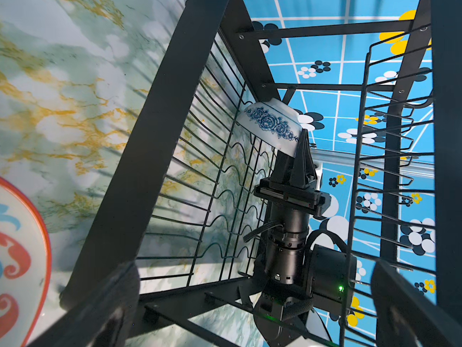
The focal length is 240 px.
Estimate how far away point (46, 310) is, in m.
0.17
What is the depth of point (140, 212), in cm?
16.8
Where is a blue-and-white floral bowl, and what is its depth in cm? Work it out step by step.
Location: (268, 118)
Edge pixels: (248, 106), (298, 137)
Apparent span = sqrt((298 - 248)^2 + (137 - 106)^2) = 59 px
Actual span: about 8.3 cm
Depth = focal length * actual span / apparent span = 240 * 8.3 / 59 = 33.8 cm
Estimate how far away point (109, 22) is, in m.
0.20
